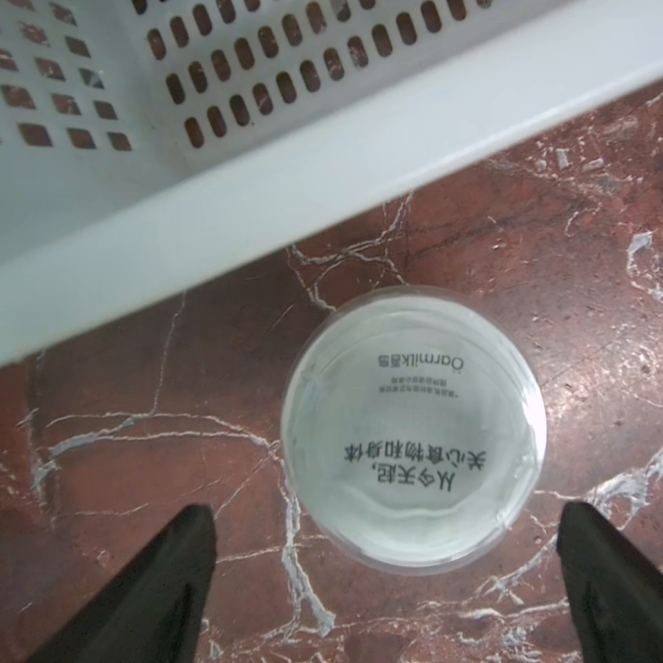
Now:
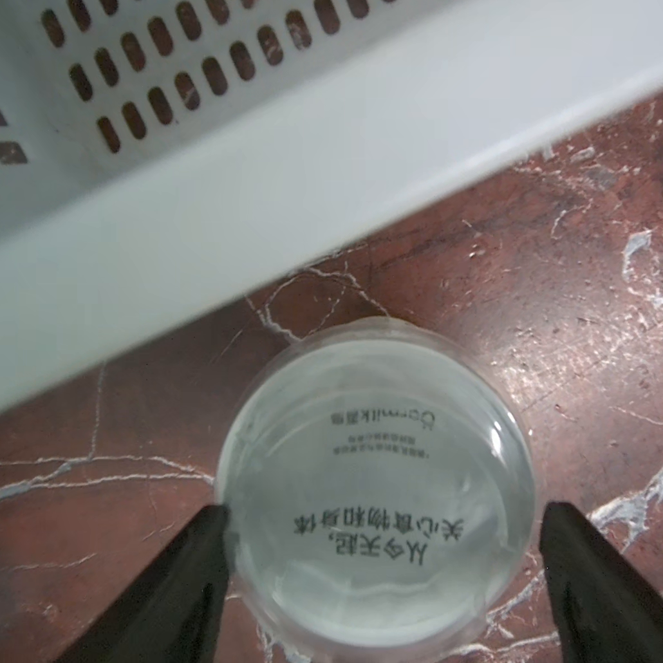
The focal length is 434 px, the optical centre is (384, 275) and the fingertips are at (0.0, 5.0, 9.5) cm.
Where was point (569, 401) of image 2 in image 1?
[578, 381]
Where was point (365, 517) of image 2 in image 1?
[403, 450]
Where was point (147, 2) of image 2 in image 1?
[235, 26]
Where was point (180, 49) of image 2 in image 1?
[259, 64]
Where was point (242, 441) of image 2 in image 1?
[305, 378]
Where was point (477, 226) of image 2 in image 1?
[501, 223]
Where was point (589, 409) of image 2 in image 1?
[595, 390]
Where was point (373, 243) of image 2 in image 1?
[410, 234]
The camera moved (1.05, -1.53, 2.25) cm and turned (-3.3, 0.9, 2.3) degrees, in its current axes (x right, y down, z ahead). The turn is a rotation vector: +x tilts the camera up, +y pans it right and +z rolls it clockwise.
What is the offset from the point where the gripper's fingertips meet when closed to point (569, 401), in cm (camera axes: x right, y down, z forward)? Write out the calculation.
Same point in image 1: (578, 381)
Lens distortion: small
Without the rotation = (578, 381) rotated by (3.3, -0.9, -2.3) degrees = (571, 347)
Disparity in y = 347 - 401 = -54 px
Pixels from centre = 347 - 275 = 72 px
Depth = (focal length * move down - pixels from centre * move ahead) / disparity = (434 * (-1.53) - 72 * 2.25) / (-54) = (-664.02 - 162) / (-54) = -826.02 / (-54) = 15.3 cm
Right of the camera: about 6.5 cm
Down from the camera: about 4.1 cm
Offset = (right, down, depth) - fingertips = (6.5, 4.1, 15.3) - (0.0, 5.0, 9.5) = (6.5, -0.9, 5.8) cm
Is that point where the fingertips would close? no
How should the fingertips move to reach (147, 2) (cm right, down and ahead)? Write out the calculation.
Same point in image 1: (235, 26)
Lens distortion: small
Without the rotation = (235, 26) rotated by (3.3, -0.9, -2.3) degrees = (211, -3)
Disparity in x = 211 - 147 = 64 px
Pixels from centre = 211 - 384 = -173 px
Depth = (focal length * move right - pixels from centre * move ahead) / disparity = (434 * 1.05 - (-173) * 2.25) / 64 = (455.7 - (-389.25)) / 64 = 844.95 / 64 = 13.2 cm
Right of the camera: about -7.2 cm
Down from the camera: about -7.8 cm
Offset = (right, down, depth) - fingertips = (-7.2, -7.8, 13.2) - (0.0, 5.0, 9.5) = (-7.2, -12.8, 3.7) cm
Is that point where the fingertips would close? no
